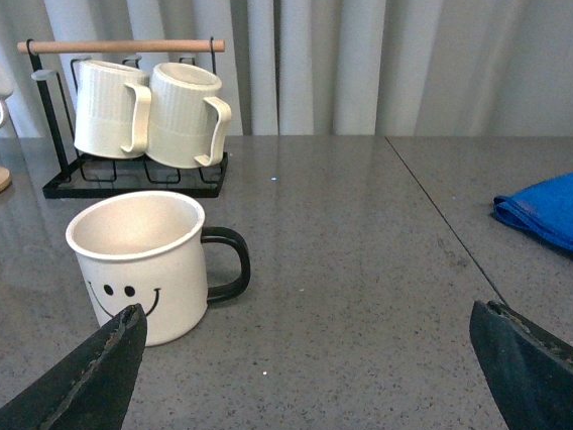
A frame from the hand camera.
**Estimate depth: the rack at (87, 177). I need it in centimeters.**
56.1 cm

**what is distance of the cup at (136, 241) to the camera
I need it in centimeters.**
32.9 cm

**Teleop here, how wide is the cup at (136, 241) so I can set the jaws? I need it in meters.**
0.110 m

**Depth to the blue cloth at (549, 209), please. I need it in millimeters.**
425 mm

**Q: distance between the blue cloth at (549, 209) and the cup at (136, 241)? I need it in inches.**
16.6 in

